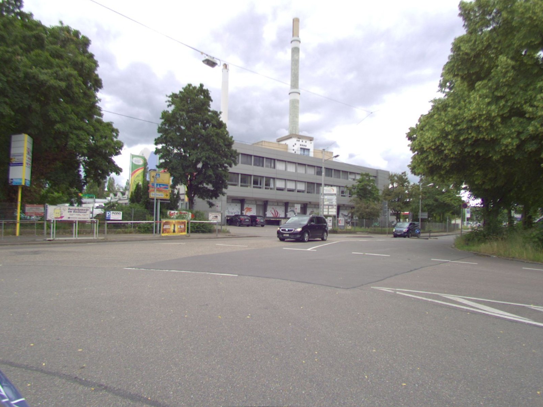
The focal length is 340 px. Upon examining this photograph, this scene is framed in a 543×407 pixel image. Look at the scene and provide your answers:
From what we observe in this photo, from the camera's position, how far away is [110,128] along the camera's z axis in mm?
22363

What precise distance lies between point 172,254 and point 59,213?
11362 millimetres

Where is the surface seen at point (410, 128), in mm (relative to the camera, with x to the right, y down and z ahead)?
(11130, -5864, 27653)

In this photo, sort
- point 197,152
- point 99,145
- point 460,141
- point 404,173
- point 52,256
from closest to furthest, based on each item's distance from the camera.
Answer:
1. point 52,256
2. point 460,141
3. point 99,145
4. point 197,152
5. point 404,173

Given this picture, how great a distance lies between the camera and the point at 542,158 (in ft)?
51.5

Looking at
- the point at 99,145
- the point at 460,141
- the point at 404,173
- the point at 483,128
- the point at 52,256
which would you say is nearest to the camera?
the point at 52,256

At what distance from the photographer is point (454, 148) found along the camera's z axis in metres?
15.5

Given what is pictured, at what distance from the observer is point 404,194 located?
54.6 m

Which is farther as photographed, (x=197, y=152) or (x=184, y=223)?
(x=197, y=152)

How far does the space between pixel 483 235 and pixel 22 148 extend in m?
28.9

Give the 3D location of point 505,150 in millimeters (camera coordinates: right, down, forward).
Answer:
(9725, -2141, 14505)

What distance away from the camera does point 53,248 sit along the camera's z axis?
12230mm

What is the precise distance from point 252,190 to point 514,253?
40990mm

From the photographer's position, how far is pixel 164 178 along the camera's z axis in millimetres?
22938

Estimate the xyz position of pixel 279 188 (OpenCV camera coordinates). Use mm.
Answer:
(1355, -2470, 57912)

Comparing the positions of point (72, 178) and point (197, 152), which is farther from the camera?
point (197, 152)

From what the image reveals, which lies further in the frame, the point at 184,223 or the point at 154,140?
the point at 154,140

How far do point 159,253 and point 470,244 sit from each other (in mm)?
19914

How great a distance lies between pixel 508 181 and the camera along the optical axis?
23.2m

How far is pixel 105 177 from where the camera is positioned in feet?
75.1

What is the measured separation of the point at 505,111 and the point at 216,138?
17797 millimetres

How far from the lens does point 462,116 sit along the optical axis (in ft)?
50.1

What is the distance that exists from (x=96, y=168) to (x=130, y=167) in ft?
44.2
